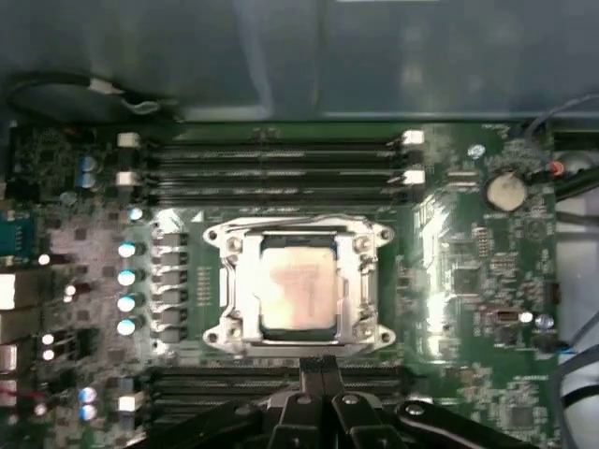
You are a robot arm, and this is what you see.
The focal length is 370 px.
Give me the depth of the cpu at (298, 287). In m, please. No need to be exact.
0.20

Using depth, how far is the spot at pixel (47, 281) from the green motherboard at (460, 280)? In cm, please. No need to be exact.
23

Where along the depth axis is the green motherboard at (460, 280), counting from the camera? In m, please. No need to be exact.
0.20

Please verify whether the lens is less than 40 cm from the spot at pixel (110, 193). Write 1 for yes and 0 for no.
1

